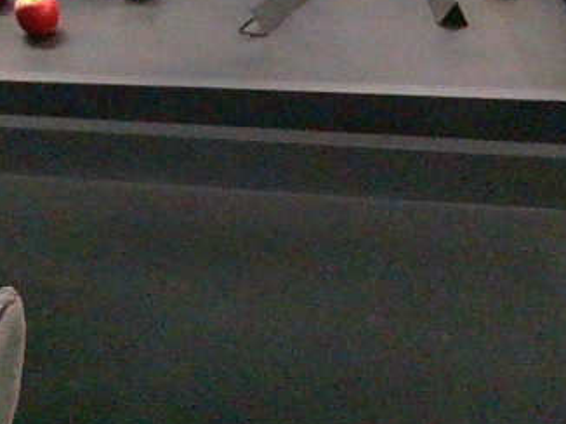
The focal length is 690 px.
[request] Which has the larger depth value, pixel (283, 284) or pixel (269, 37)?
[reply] pixel (269, 37)
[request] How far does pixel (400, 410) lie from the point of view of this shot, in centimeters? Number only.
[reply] 58.0
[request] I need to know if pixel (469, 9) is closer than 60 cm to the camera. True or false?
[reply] False
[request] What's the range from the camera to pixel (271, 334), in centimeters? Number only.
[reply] 64.1
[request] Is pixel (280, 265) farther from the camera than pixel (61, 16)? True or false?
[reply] False
